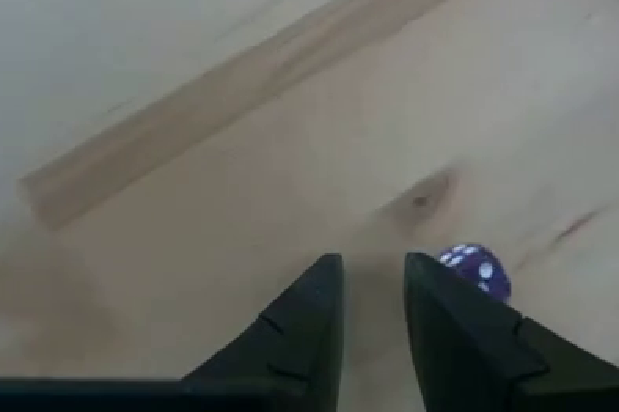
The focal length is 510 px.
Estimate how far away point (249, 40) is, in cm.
10.3
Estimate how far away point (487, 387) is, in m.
0.07
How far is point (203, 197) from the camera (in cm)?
10.1
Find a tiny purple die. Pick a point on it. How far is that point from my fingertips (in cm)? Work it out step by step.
Where the fingertips would meet: at (378, 271), depth ≈ 11.0 cm
Tiny purple die: at (475, 263), depth ≈ 11.5 cm
Forward = object depth − fingertip depth = 11.5 − 11.0 = 0.5 cm
Right of the fingertips ≈ 2.2 cm
Down from the fingertips ≈ -0.1 cm
Total distance = √(forward² + right² + down²) = √(0.5² + 2.2² + (-0.1)²) = 2.3 cm
